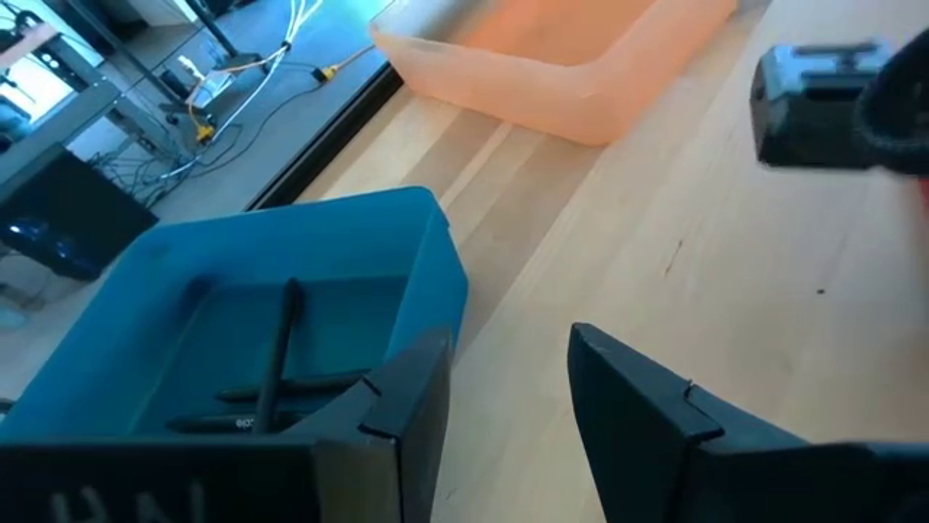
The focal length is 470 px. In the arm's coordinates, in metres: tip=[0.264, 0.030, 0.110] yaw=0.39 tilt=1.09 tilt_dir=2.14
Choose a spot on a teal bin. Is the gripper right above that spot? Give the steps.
Teal bin: pixel (169, 340)
Going straight down, the gripper lands at: (588, 490)
Offset right in the picture ≈ -0.287 m
Offset up in the picture ≈ 0.129 m
Picture right, in the arm's axes = (cos(yaw), sin(yaw)) = (cos(0.39), sin(0.39)) = (0.925, 0.380)
Picture up, in the arm's axes = (-sin(yaw), cos(yaw)) = (-0.380, 0.925)
Move = offset right × picture right + offset up × picture up = -0.287 × (0.925, 0.380) + 0.129 × (-0.380, 0.925) = (-0.314, 0.010) m
Goal = tip + move = (0.264, 0.030) + (-0.314, 0.010) = (-0.050, 0.040) m
Length of the move = √((-0.314)² + 0.010²) = 0.314 m
Lined up (within 0.02 m)? 0.314 ≥ 0.02, so no
